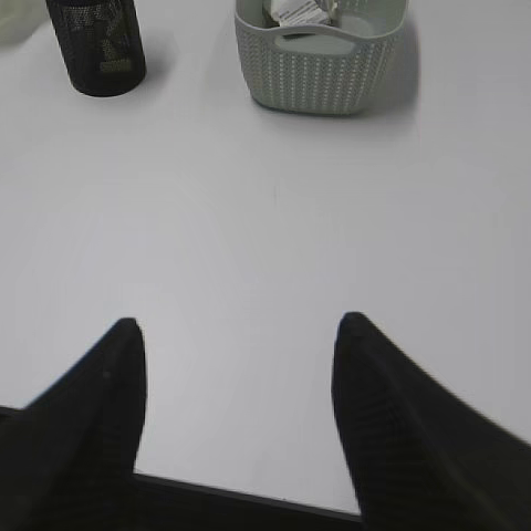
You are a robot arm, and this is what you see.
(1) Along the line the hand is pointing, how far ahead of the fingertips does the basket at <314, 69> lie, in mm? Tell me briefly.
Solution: Looks like 385 mm.
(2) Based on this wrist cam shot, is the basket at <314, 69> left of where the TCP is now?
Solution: Nope
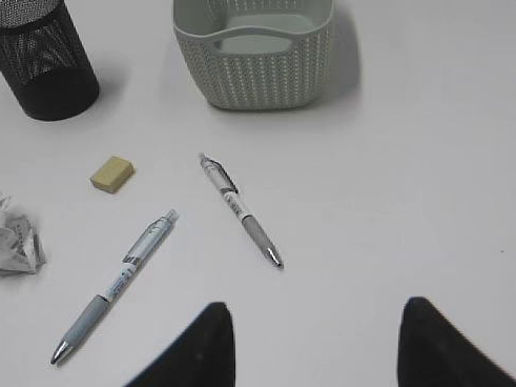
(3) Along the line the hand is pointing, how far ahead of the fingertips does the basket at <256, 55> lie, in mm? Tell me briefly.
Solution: Looks like 379 mm.
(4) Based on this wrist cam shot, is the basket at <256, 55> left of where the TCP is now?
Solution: Yep
